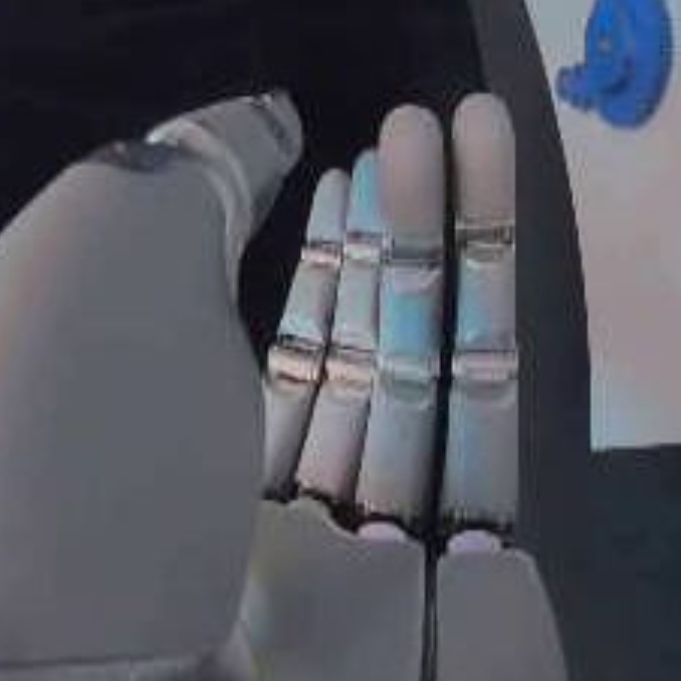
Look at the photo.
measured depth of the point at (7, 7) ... 74.9 centimetres.
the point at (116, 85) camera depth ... 72.6 centimetres.
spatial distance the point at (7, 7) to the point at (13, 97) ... 33.5 centimetres.
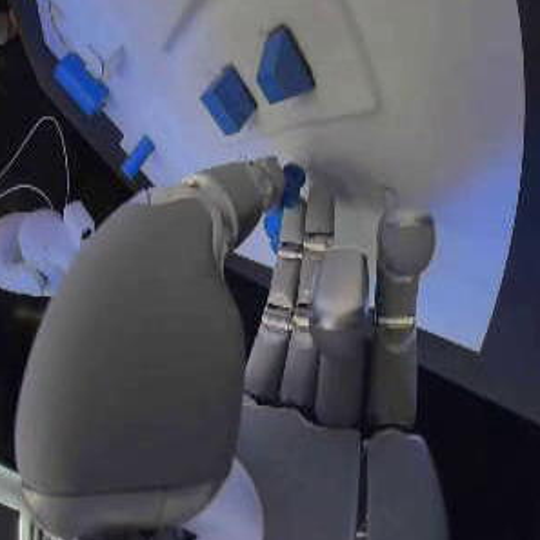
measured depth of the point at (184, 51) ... 11.5 centimetres.
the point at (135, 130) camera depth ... 24.6 centimetres.
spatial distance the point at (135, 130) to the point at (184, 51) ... 17.5 centimetres.
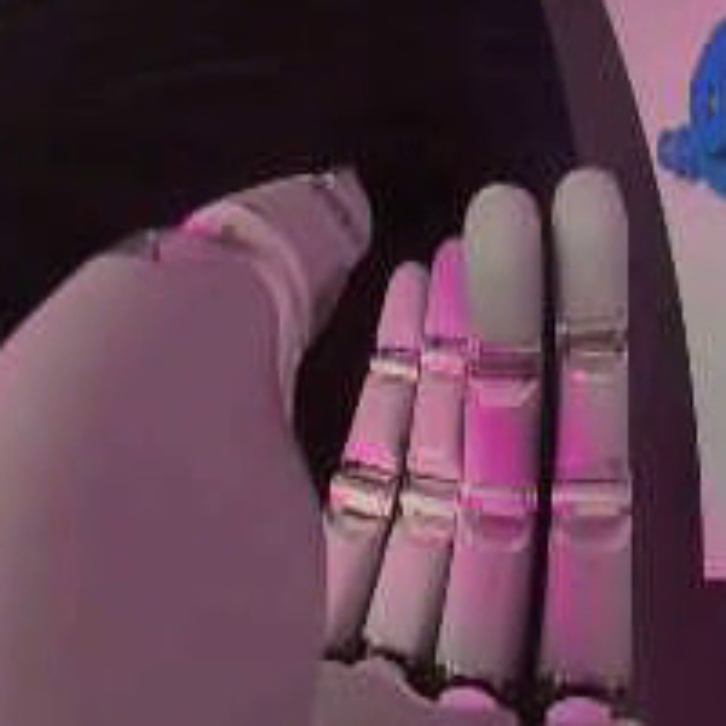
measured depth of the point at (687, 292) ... 24.7 centimetres.
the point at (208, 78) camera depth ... 86.8 centimetres.
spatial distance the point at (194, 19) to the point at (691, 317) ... 102.2 centimetres.
